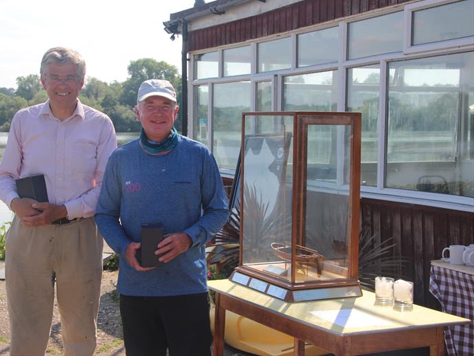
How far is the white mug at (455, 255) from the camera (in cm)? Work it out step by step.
Endpoints: (441, 253), (464, 253)
True size ≈ 16.0 cm
Size in the image = 464 - 441 = 23 px
Focal length ≈ 620 px
Distance = focal length · true size / size in the image = 620 · 16.0 / 23 = 431.3 cm
